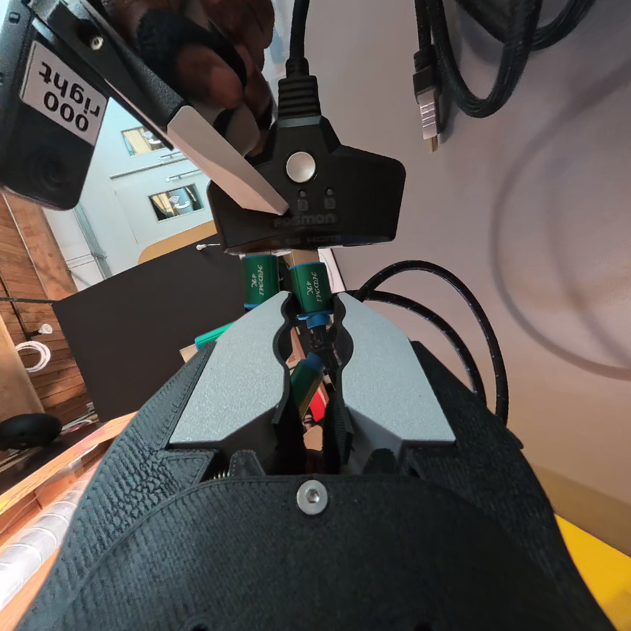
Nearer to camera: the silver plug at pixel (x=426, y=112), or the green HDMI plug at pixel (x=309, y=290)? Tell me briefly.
The green HDMI plug is nearer the lens.
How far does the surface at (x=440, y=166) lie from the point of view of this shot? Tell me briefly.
About 19.9 cm.
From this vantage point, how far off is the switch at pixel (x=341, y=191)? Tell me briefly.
It's 13.0 cm away.
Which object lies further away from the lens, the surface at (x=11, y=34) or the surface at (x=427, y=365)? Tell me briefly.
It's the surface at (x=11, y=34).
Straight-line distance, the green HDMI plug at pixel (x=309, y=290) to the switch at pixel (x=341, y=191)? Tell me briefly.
They're about 5.1 cm apart.
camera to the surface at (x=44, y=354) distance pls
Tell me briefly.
259.1 cm from the camera.
